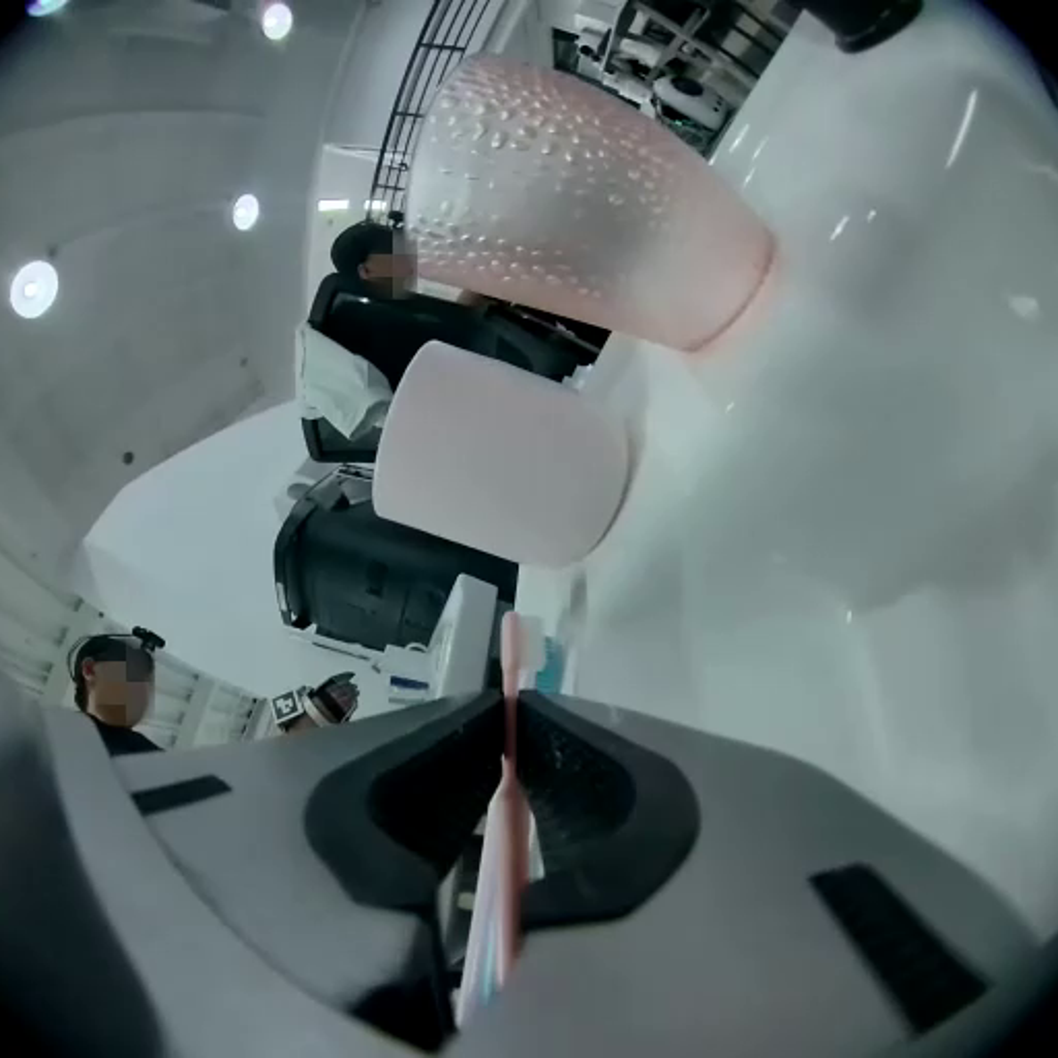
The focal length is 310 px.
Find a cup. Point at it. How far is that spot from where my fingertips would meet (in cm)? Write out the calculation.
Where the fingertips would meet: at (492, 685), depth ≈ 10.7 cm
Cup: at (492, 457), depth ≈ 10.8 cm
Forward = object depth - fingertip depth = 10.8 - 10.7 = 0.1 cm
Right of the fingertips ≈ 0.0 cm
Down from the fingertips ≈ -8.1 cm
Straight-line distance = sqrt(forward^2 + right^2 + down^2) = sqrt(0.1^2 + 0.0^2 + (-8.1)^2) = 8.1 cm
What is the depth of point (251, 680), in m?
0.890
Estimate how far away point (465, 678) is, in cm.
33.7
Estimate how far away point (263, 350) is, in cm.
416.2
